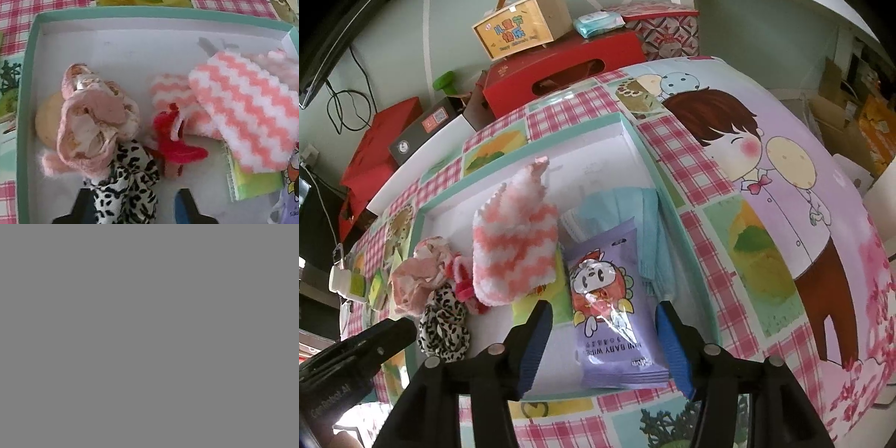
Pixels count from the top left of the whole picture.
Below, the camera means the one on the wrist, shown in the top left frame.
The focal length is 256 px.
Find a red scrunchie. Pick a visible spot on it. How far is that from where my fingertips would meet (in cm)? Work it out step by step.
Where the fingertips would meet: pixel (132, 197), depth ≈ 13.1 cm
Red scrunchie: pixel (175, 144), depth ≈ 18.1 cm
Forward = object depth − fingertip depth = 18.1 − 13.1 = 5.0 cm
Right of the fingertips ≈ 3.1 cm
Down from the fingertips ≈ -2.5 cm
Straight-line distance = √(forward² + right² + down²) = √(5.0² + 3.1² + (-2.5)²) = 6.4 cm
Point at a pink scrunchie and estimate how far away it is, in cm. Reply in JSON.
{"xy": [91, 127], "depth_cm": 15.8}
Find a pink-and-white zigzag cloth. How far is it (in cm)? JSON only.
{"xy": [251, 103], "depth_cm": 16.8}
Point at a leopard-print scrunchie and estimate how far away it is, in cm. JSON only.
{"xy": [123, 219], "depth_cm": 16.3}
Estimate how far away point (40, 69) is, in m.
0.22
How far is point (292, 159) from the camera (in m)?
0.19
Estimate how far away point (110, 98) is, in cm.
16.5
